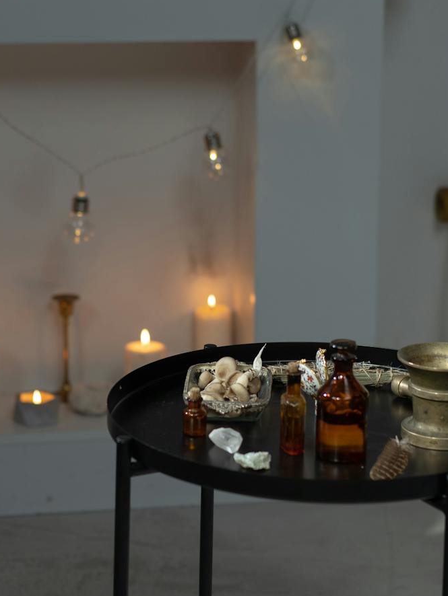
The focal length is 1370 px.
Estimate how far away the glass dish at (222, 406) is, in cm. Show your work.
Endpoints: (183, 390), (271, 396)
Physical size ≈ 12.8 cm
Size in the image = √((271 − 183)² + (396 − 390)²) = 88 px
Depth = focal length × physical size ÷ size in the image = 1370 × 12.8 ÷ 88 = 199.3 cm
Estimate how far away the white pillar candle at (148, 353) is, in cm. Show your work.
Endpoints: (124, 364), (165, 346)
Physical size ≈ 10.9 cm
Size in the image = √((165 − 124)² + (364 − 346)²) = 45 px
Depth = focal length × physical size ÷ size in the image = 1370 × 10.9 ÷ 45 = 331.8 cm
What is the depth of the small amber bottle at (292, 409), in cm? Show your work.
Endpoints: (293, 361), (292, 457)
Physical size ≈ 13.0 cm
Size in the image = √((293 − 292)² + (457 − 361)²) = 96 px
Depth = focal length × physical size ÷ size in the image = 1370 × 13.0 ÷ 96 = 185.5 cm
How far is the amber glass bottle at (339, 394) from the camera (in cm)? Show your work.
Endpoints: (341, 338), (341, 464)
Physical size ≈ 16.8 cm
Size in the image = 464 − 338 = 126 px
Depth = focal length × physical size ÷ size in the image = 1370 × 16.8 ÷ 126 = 182.7 cm
